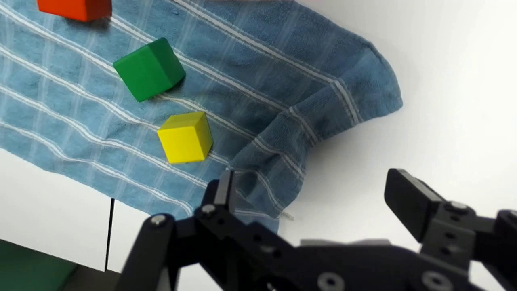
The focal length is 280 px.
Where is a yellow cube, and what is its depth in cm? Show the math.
Position in the image: (184, 140)
Edge pixels: (161, 143), (211, 134)
Apparent size = sqrt((211 - 161)^2 + (143 - 134)^2) = 51 px
Real size: about 6.6 cm
Distance = focal length * real size / apparent size = 280 * 6.6 / 51 = 36.2 cm
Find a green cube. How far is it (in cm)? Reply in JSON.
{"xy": [150, 70], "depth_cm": 30.2}
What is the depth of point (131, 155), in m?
0.423
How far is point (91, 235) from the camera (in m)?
0.538
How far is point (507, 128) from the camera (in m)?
0.345
